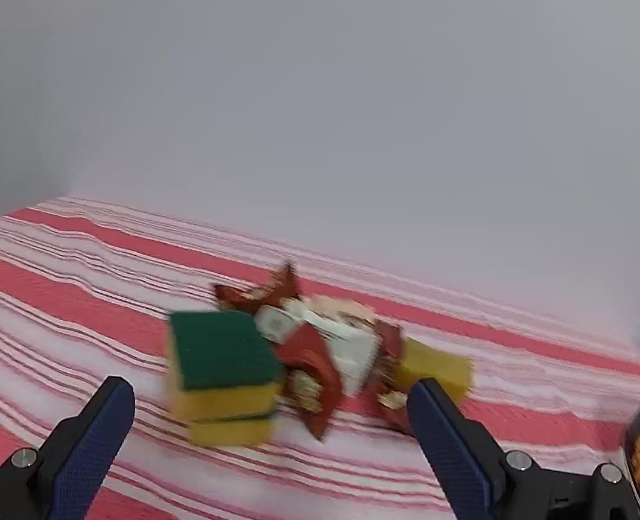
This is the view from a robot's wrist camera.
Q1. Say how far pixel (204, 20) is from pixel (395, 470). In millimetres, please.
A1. Looks like 568 mm.

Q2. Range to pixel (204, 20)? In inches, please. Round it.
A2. Its depth is about 17 in.

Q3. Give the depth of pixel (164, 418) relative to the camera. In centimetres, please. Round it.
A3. 22 cm.

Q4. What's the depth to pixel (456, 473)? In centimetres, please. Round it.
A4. About 8 cm from the camera.

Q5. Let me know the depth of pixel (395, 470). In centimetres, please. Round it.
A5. It's roughly 22 cm from the lens.

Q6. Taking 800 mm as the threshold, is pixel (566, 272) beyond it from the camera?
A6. no

